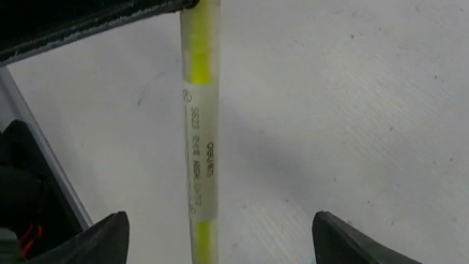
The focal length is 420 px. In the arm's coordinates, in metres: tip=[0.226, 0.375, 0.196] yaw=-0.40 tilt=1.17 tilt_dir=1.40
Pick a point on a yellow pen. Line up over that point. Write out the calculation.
Yellow pen: pixel (199, 104)
Spot straight below the gripper: (219, 204)
Gap right in the image ≈ 0.016 m, after correcting for the viewing angle (in raw pixels, the point is left of the landing spot)
Gap up in the image ≈ 0.021 m
Image right, in the arm's axes = (cos(yaw), sin(yaw)) = (cos(-0.40), sin(-0.40)) = (0.921, -0.389)
Image up, in the arm's axes = (-sin(yaw), cos(yaw)) = (0.389, 0.921)
Move = gap right × image right + gap up × image up = 0.016 × (0.921, -0.389) + 0.021 × (0.389, 0.921) = (0.023, 0.013) m
New position = tip + move = (0.226, 0.375) + (0.023, 0.013) = (0.249, 0.388) m
Length of the move = √(0.023² + 0.013²) = 0.026 m
Lined up before the move (within 0.02 m)? 0.026 ≥ 0.02, so no
